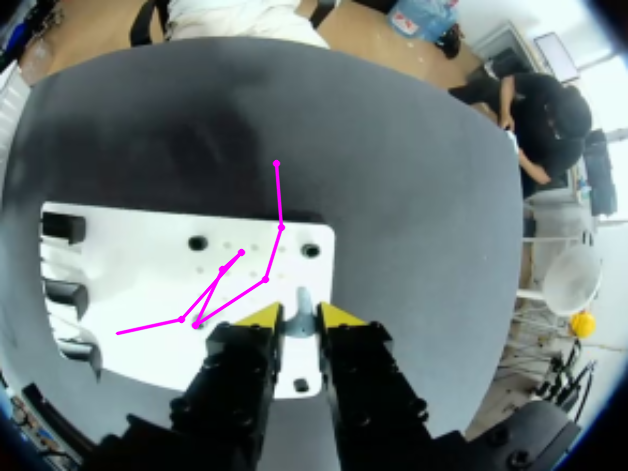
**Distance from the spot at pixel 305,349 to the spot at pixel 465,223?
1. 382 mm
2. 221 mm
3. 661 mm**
2

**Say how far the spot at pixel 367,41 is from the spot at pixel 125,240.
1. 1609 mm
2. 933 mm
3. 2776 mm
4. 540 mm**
1

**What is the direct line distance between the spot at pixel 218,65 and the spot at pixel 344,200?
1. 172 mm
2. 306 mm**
1

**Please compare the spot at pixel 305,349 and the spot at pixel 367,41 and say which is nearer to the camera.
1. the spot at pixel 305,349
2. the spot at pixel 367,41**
1

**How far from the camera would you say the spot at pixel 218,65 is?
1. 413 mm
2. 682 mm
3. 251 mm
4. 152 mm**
4

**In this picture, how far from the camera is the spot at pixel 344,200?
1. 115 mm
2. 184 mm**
2

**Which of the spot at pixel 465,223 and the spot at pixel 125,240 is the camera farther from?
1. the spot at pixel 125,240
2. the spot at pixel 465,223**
2

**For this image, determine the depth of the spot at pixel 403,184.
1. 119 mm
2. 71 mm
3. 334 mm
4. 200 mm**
4

